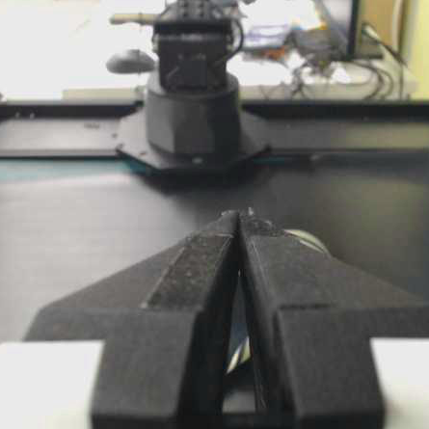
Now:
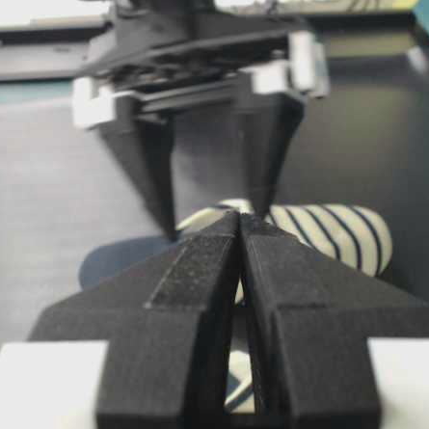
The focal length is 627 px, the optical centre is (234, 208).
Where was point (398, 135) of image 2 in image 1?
[422, 233]
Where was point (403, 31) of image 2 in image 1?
[427, 123]
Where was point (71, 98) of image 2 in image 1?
[100, 178]
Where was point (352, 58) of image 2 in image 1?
[376, 149]
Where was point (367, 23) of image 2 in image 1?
[391, 112]
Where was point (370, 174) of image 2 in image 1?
[393, 274]
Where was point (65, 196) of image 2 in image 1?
[88, 281]
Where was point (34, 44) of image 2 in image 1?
[65, 119]
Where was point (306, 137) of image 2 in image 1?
[329, 230]
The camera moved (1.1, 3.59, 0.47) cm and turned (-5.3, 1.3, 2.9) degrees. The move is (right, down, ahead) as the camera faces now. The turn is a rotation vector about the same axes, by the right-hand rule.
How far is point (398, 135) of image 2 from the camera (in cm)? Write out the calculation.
Same point in image 1: (422, 233)
Lens distortion: small
Without the rotation = (422, 233) rotated by (5.3, -1.3, -2.9) degrees = (406, 166)
Disparity in y = 166 - 135 = 31 px
Pixels from centre = 166 - 208 = -42 px
Depth = (focal length × move down - pixels from centre × move ahead) / disparity = (627 × 3.59 - (-42) × 0.47) / 31 = (2250.93 - (-19.74)) / 31 = 2270.67 / 31 = 73.2 cm
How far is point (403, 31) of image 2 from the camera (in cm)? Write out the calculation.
Same point in image 1: (427, 123)
Lens distortion: small
Without the rotation = (427, 123) rotated by (5.3, -1.3, -2.9) degrees = (409, 54)
Disparity in y = 54 - 31 = 23 px
Pixels from centre = 54 - 208 = -154 px
Depth = (focal length × move down - pixels from centre × move ahead) / disparity = (627 × 3.59 - (-154) × 0.47) / 23 = (2250.93 - (-72.38)) / 23 = 2323.31 / 23 = 101.0 cm
